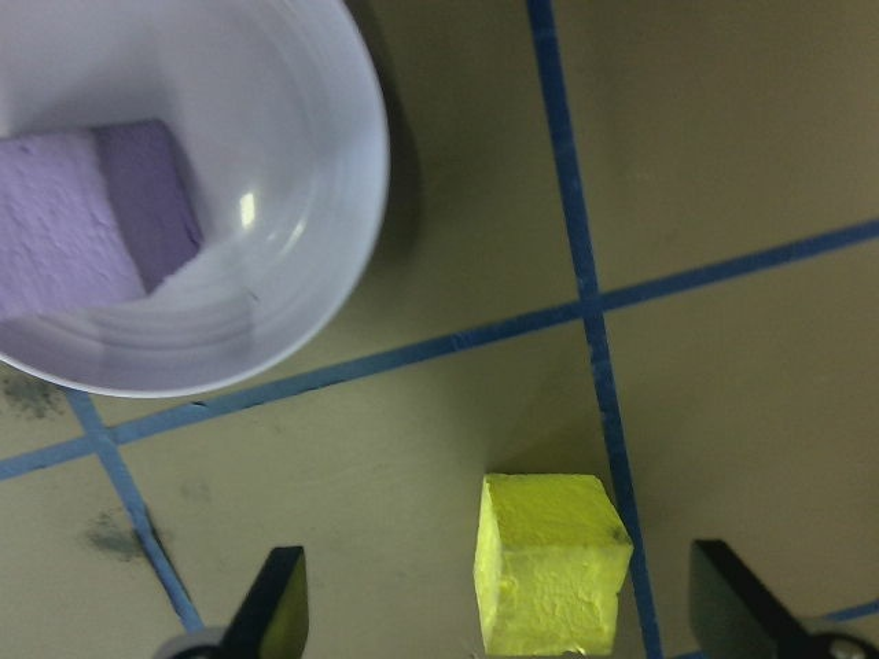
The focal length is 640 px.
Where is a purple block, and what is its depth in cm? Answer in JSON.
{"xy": [99, 225], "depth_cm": 20.4}
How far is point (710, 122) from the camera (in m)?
0.275
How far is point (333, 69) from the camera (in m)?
0.246
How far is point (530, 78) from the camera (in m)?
0.263
